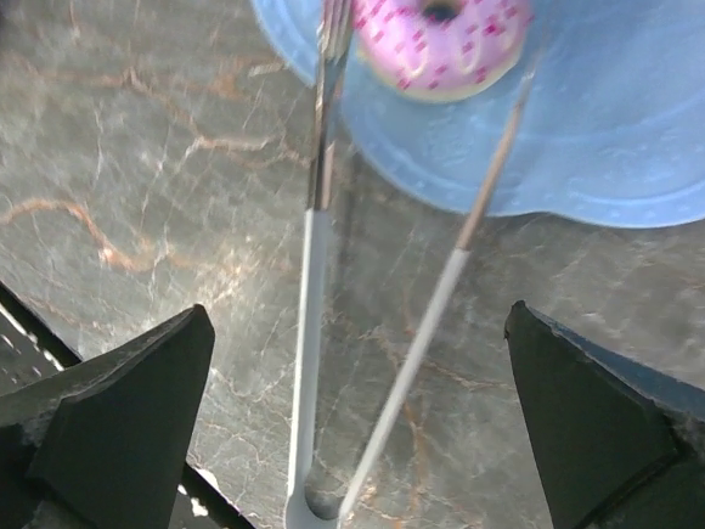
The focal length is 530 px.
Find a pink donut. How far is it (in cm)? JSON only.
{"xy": [440, 15], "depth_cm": 19.1}
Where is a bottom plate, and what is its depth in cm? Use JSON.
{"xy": [683, 84], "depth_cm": 21.2}
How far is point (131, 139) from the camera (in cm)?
23.7
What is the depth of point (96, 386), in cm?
8.9
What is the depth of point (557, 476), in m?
0.113
